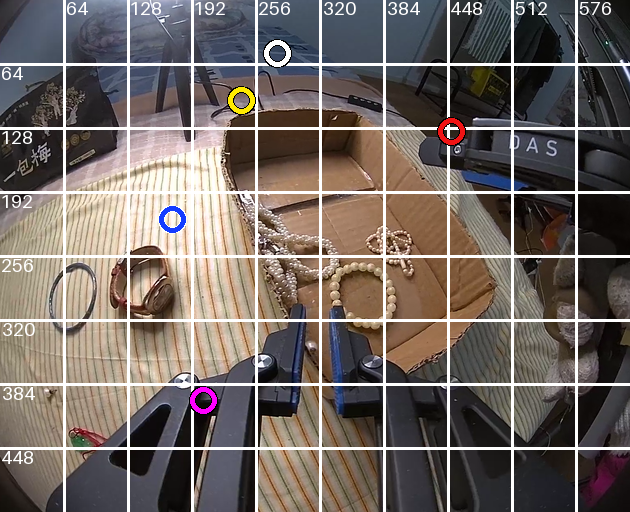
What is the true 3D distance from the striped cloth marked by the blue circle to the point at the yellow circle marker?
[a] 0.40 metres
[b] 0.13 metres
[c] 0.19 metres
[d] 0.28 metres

d

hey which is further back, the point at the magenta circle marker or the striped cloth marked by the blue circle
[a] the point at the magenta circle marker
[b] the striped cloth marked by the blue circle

b

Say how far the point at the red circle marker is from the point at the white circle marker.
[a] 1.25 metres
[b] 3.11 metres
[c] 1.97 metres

a

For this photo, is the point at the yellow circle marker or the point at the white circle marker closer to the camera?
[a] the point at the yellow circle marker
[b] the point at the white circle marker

a

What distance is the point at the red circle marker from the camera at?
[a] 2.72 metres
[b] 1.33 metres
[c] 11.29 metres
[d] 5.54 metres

b

